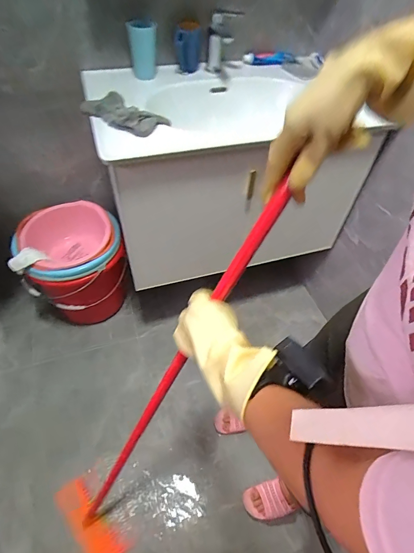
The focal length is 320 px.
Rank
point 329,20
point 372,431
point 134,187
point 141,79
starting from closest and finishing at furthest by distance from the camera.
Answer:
point 372,431 → point 134,187 → point 141,79 → point 329,20

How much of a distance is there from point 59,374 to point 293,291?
3.402 feet

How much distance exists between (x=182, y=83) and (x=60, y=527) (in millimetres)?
1409

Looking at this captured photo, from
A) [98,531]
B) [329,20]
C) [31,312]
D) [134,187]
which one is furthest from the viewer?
[31,312]

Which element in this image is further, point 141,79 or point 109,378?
point 109,378

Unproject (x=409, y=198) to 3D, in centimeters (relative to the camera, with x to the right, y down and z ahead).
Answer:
(60.8, -23.2, 96.5)

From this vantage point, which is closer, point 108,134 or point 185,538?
point 108,134

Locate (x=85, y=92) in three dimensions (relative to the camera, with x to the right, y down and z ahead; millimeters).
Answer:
(-414, -627, 1098)

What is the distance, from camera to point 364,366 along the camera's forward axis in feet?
1.097

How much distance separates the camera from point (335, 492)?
22.5 cm

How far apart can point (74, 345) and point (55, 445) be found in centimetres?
35.7

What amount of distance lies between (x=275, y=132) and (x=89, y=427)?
128.4cm

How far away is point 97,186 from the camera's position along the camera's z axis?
1316 mm

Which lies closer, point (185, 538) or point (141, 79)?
point (185, 538)

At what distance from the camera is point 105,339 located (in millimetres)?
1311

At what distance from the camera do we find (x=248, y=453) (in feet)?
3.494

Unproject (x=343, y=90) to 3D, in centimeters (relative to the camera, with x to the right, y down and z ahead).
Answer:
(12.8, -17.5, 30.3)

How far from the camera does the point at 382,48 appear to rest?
0.287m

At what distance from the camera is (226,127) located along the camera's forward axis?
1.137 m

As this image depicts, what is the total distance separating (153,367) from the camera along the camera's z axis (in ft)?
4.125

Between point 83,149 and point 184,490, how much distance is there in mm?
1107

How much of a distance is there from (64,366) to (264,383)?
44.29 inches

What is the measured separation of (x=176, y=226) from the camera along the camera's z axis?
3.090ft
